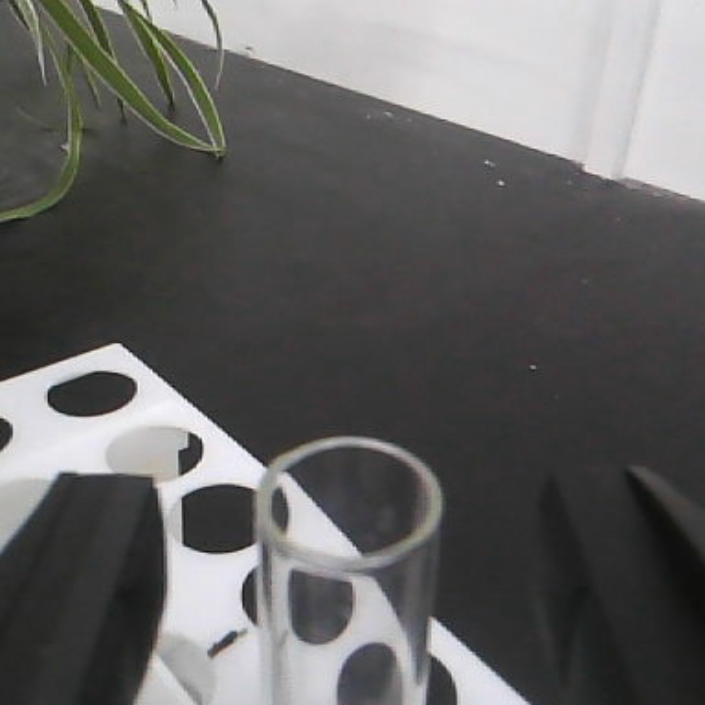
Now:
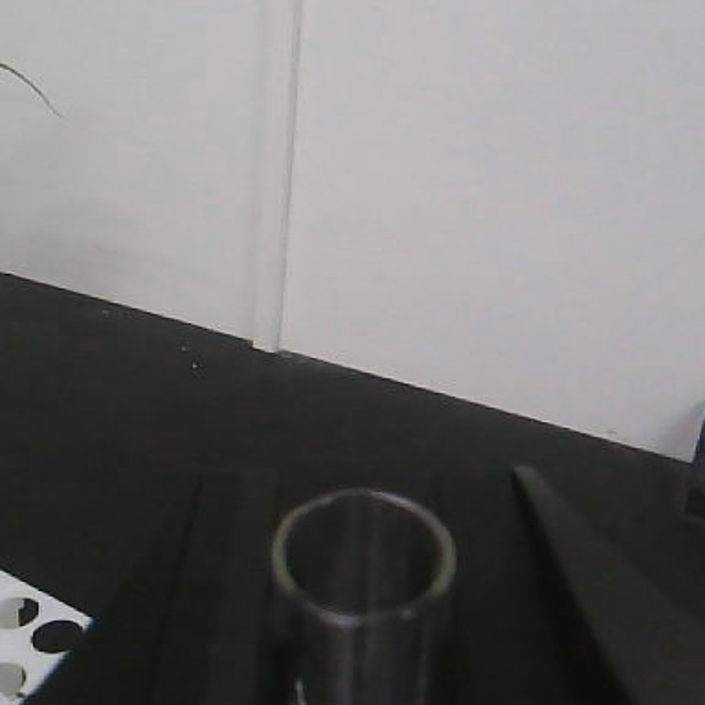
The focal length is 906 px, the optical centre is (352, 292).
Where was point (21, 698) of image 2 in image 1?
hidden
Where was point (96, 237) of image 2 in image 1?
[387, 16]
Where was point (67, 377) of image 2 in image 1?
[331, 177]
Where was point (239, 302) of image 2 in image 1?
[570, 107]
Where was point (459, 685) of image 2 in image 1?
on the gripper
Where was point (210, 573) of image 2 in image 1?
on the gripper
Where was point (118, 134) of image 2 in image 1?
out of view
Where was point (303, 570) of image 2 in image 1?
on the gripper
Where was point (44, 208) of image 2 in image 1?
out of view
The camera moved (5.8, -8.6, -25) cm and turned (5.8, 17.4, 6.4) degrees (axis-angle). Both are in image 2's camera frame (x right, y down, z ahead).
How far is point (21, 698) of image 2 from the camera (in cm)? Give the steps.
Match in image 1: hidden, so can't triangulate
Depth by eye ≈ 39.5 cm
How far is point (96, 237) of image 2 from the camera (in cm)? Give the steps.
Match in image 1: (387, 16)
Lens distortion: small
Without the rotation = (387, 16) rotated by (-5.8, -17.4, -6.4) degrees = (82, 119)
Shift in y = 119 - 237 = -118 px
Pixels from centre = 119 - 292 = -173 px
Depth = (focal length · move down - pixels from centre · move ahead) / shift = (906 · (-8.6) - (-173) · (-25)) / (-118) = (-7791.6 - 4325) / (-118) = -12116.6 / (-118) = 102.7 cm
